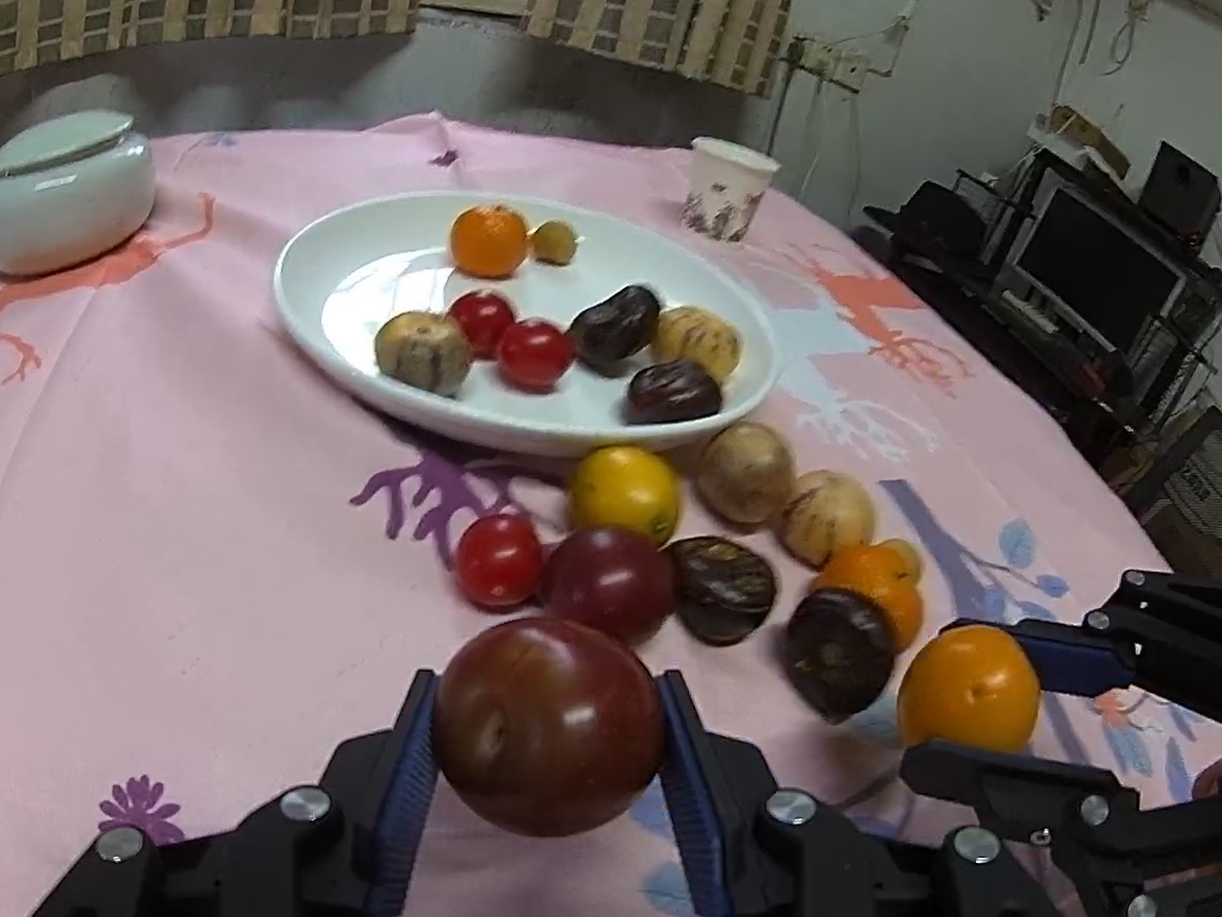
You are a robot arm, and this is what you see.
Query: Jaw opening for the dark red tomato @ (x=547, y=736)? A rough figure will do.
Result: ~0.04 m.
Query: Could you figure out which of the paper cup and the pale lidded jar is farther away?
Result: The paper cup.
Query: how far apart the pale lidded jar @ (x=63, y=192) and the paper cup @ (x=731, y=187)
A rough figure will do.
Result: ~0.47 m.
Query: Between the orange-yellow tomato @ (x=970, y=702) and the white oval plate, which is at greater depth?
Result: The white oval plate.
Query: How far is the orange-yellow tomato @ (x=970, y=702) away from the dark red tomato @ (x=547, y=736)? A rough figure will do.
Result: ~0.10 m.
